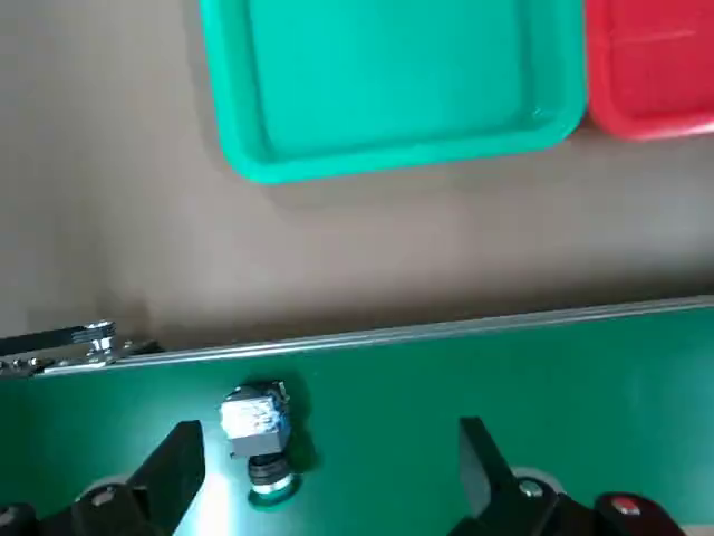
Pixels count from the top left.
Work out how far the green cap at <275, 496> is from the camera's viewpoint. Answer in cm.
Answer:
~29.4 cm.
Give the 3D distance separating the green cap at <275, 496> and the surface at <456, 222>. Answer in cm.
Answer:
~24.0 cm.
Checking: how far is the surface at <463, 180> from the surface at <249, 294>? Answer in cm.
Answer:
~19.8 cm.
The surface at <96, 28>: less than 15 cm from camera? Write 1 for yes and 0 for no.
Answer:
0
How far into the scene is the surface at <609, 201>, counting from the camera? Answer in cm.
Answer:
~33.1 cm.
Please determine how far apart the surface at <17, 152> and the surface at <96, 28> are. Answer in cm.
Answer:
~12.4 cm.
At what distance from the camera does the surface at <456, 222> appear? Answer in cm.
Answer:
~34.2 cm.
